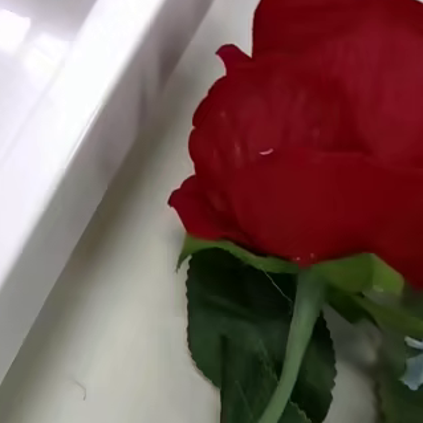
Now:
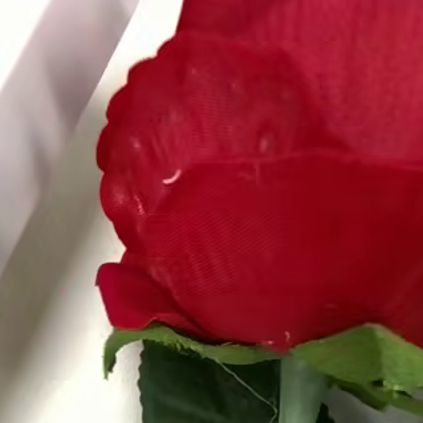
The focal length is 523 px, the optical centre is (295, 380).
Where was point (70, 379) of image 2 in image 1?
[138, 269]
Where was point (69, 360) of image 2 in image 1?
[138, 254]
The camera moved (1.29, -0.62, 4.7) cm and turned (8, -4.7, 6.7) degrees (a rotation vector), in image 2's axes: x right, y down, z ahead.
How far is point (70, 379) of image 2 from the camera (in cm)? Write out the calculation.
Match in image 1: (138, 269)
Lens distortion: small
With the camera's turn undone = (138, 269) rotated by (-8, 4.7, -6.7) degrees = (179, 361)
Shift in x = 179 − 70 = 109 px
Pixels from centre = 179 − 295 = -116 px
Depth = (focal length × move right − pixels from centre × move ahead) ÷ shift = (523 × 1.29 − (-116) × 4.7) ÷ 109 = (674.67 − (-545.2)) ÷ 109 = 1219.87 ÷ 109 = 11.2 cm
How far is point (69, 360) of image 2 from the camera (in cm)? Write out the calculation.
Match in image 1: (138, 254)
Lens distortion: small
With the camera's turn undone = (138, 254) rotated by (-8, 4.7, -6.7) degrees = (178, 347)
Shift in x = 178 − 69 = 109 px
Pixels from centre = 178 − 295 = -117 px
Depth = (focal length × move right − pixels from centre × move ahead) ÷ shift = (523 × 1.29 − (-117) × 4.7) ÷ 109 = (674.67 − (-549.9)) ÷ 109 = 1224.57 ÷ 109 = 11.2 cm
